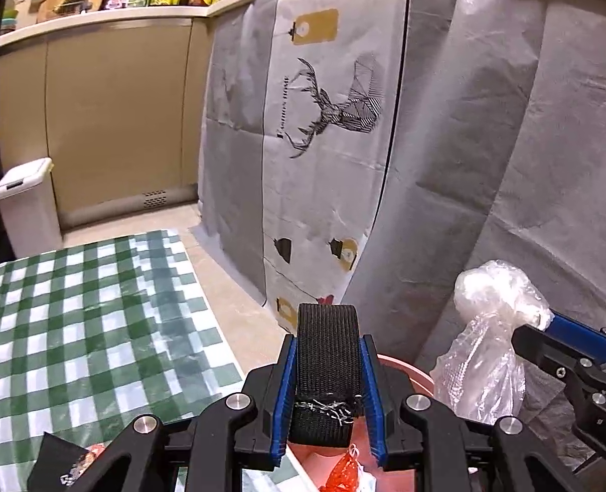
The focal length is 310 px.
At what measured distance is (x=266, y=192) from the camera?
0.679 meters

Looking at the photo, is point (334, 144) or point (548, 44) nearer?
point (548, 44)

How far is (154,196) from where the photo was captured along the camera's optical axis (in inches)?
46.55

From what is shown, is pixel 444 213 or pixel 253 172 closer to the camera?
pixel 444 213

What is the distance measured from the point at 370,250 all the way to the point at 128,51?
1062 mm

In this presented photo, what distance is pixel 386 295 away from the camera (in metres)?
0.380

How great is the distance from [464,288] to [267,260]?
2.048ft

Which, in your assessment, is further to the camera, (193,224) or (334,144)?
(193,224)

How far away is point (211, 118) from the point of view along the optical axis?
0.934m

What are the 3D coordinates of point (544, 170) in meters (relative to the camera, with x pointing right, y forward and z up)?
(0.242, 0.237, 0.082)

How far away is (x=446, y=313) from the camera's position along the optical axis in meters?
0.367

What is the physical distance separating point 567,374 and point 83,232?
53.41 inches

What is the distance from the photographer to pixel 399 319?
385mm

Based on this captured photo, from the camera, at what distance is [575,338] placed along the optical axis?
11.9 cm

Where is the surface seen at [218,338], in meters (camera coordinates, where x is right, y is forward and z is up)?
(-0.100, 0.341, -0.107)

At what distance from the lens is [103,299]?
358 millimetres

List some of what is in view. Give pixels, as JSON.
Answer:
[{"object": "checked table", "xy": [53, 321]}]

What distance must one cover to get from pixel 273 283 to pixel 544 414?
2.080 feet
